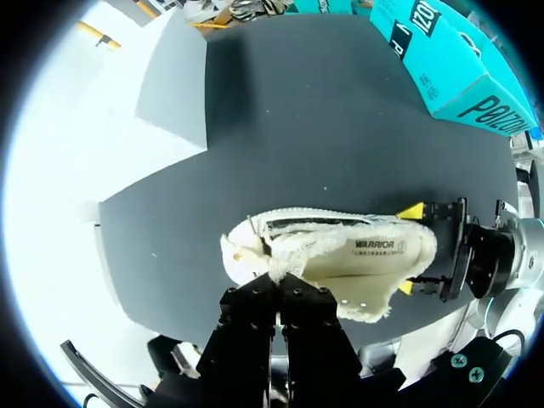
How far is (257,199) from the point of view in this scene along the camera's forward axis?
0.784 feet

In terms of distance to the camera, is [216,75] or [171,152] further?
[216,75]

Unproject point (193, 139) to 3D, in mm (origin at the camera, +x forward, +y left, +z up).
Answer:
(209, 111, 92)

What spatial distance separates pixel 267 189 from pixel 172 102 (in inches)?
6.74

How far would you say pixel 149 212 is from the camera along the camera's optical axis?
0.278 m

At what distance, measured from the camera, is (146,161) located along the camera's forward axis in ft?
0.650

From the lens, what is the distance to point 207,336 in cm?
26.7

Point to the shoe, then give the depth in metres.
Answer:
(340,252), 0.198 metres

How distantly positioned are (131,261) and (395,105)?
59.4 cm

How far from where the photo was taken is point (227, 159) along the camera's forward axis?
246mm

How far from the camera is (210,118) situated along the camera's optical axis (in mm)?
249

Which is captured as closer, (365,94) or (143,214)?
(365,94)

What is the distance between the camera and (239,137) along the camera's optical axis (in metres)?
0.242

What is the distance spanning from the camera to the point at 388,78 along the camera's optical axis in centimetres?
19.4

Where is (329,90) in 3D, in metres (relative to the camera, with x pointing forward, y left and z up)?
(0.215, -0.078, 0.175)

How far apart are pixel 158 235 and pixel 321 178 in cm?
29.1

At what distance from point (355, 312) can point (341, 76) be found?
0.310m

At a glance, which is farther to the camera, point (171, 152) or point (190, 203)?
point (190, 203)
